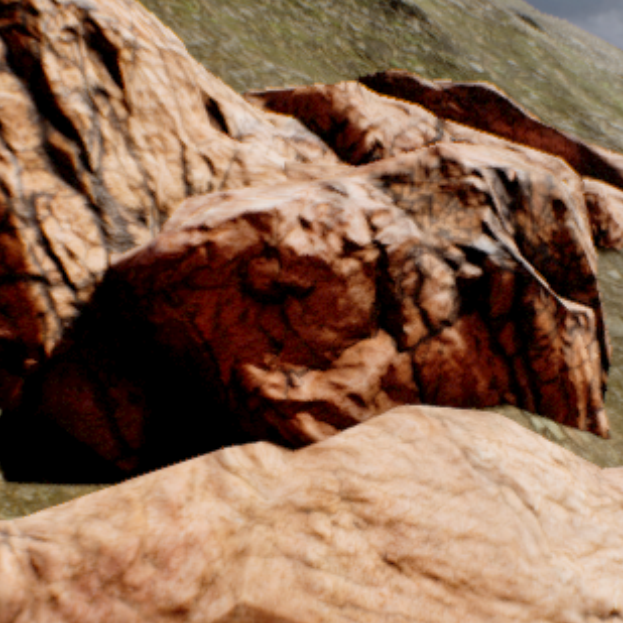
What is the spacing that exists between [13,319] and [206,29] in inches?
938

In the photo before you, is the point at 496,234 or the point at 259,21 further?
the point at 259,21

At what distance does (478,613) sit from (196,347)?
8.14 m

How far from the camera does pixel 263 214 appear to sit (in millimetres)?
14944

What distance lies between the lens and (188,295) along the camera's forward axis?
47.9 feet

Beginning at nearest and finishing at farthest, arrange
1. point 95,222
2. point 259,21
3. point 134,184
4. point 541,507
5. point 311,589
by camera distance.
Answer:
point 311,589 → point 541,507 → point 95,222 → point 134,184 → point 259,21

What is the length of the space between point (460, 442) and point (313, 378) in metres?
3.69

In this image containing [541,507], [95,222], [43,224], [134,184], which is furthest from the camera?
[134,184]

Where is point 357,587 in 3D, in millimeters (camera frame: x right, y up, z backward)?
(849, -4809, -10891)

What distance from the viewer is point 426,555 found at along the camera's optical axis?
11565 millimetres

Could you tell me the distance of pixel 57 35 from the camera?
58.7 ft

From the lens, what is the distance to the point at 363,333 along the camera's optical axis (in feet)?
51.5

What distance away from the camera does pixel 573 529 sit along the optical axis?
42.2 feet

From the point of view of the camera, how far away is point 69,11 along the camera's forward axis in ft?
60.9

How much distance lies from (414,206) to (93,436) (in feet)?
32.7

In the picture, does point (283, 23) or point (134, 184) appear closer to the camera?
point (134, 184)

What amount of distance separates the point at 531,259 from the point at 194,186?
10429 millimetres

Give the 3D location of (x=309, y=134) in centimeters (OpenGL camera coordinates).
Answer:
(15, 702, -2680)

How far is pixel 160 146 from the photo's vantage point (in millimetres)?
19725

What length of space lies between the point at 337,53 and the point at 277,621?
120ft

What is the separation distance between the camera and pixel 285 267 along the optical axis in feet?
49.6

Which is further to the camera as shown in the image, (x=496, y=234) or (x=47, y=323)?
(x=496, y=234)

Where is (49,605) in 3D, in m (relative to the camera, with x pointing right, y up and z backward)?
(-4.09, -4.76, -10.85)
